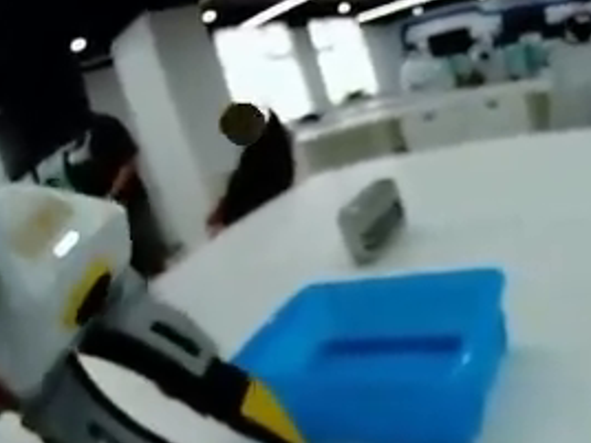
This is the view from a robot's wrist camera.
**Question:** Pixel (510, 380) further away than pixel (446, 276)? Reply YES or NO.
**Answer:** NO

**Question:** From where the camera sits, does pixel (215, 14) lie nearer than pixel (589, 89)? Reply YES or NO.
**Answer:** NO

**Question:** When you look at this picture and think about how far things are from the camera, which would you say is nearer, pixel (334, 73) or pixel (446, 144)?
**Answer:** pixel (446, 144)

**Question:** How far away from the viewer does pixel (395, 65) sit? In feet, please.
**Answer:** approx. 18.7 feet

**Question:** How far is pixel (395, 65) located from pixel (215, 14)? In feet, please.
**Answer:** approx. 7.7 feet

